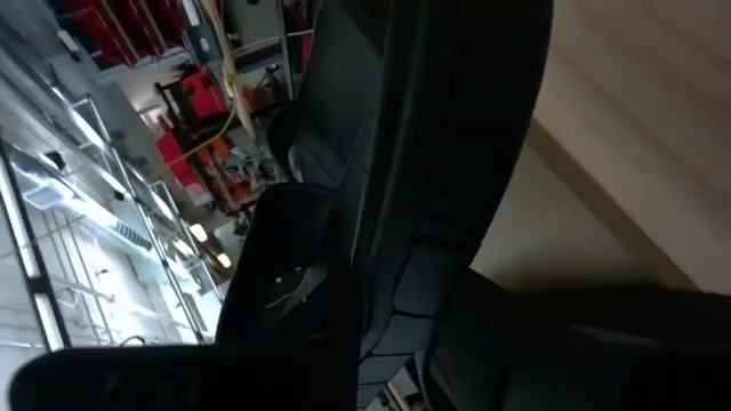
Query: What is the distance between the camera and pixel [183, 159], in m? Number only.
Result: 2.24
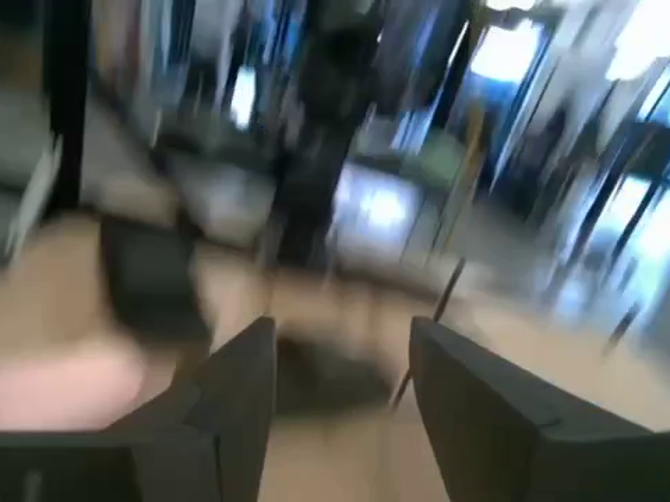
Query: What is the distance between the camera and pixel [666, 81], in m? Number only.
Result: 2.60
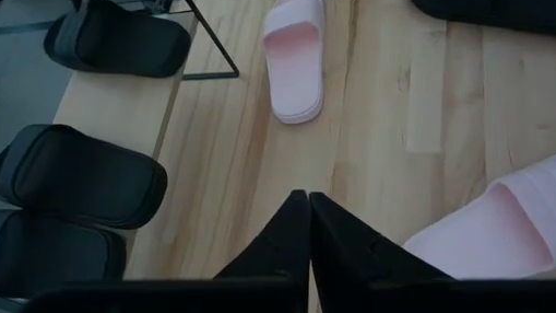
Query: What is the distance between the camera and pixel [25, 73], in m? Number only.
Result: 2.22
